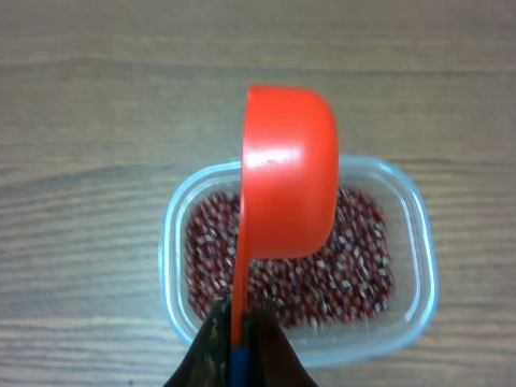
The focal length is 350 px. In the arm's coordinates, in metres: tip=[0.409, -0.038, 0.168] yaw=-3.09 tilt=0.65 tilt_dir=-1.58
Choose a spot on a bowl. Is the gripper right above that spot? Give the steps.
Bowl: at (332, 344)
Where the gripper would land: (239, 289)
Offset right in the picture ~ 0.053 m
Offset up in the picture ~ -0.028 m
Picture right, in the arm's axes = (cos(yaw), sin(yaw)) = (cos(-3.09), sin(-3.09)) = (-0.999, -0.052)
Picture up, in the arm's axes = (-sin(yaw), cos(yaw)) = (0.052, -0.999)
Move = offset right * picture right + offset up * picture up = 0.053 * (-0.999, -0.052) + (-0.028) * (0.052, -0.999) = (-0.054, 0.025) m
Goal = tip + move = (0.409, -0.038) + (-0.054, 0.025) = (0.355, -0.013) m
Length of the move = sqrt((-0.054)**2 + 0.025**2) = 0.060 m
Lined up (within 0.02 m)? 0.060 >= 0.02, so no
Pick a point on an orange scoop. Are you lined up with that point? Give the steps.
Orange scoop: at (297, 160)
Where the gripper would land: (239, 289)
Offset right in the picture ~ 0.012 m
Offset up in the picture ~ 0.042 m
Picture right, in the arm's axes = (cos(yaw), sin(yaw)) = (cos(-3.09), sin(-3.09)) = (-0.999, -0.052)
Picture up, in the arm's axes = (-sin(yaw), cos(yaw)) = (0.052, -0.999)
Move = offset right * picture right + offset up * picture up = 0.012 * (-0.999, -0.052) + 0.042 * (0.052, -0.999) = (-0.010, -0.043) m
Goal = tip + move = (0.409, -0.038) + (-0.010, -0.043) = (0.399, -0.081) m
Length of the move = sqrt((-0.010)**2 + (-0.043)**2) = 0.044 m
Lined up (within 0.02 m)? 0.044 >= 0.02, so no
